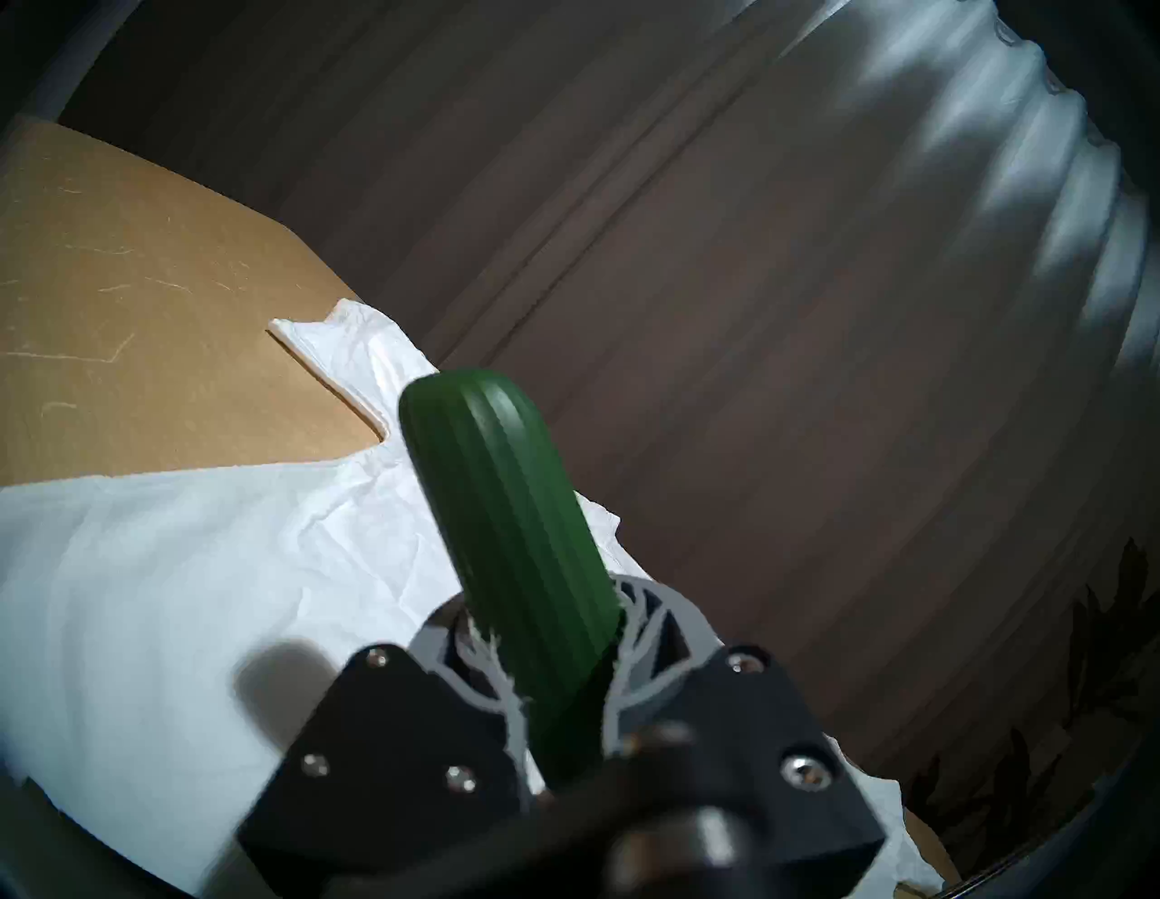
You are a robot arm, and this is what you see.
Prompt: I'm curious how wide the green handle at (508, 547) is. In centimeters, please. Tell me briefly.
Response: To grasp the green handle at (508, 547), the gripper must open about 2.9 centimeters.

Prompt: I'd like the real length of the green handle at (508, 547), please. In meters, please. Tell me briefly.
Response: A ruler laid along the green handle at (508, 547) would read about 0.072 meters.

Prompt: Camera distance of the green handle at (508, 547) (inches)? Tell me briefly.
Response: From where the picture was taken, the green handle at (508, 547) is about 3.4 inches away.

